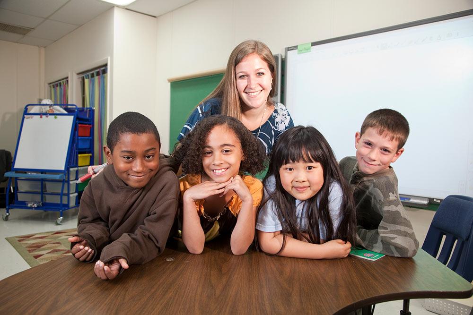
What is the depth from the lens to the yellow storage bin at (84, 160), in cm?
457.0
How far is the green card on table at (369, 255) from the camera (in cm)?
111.4
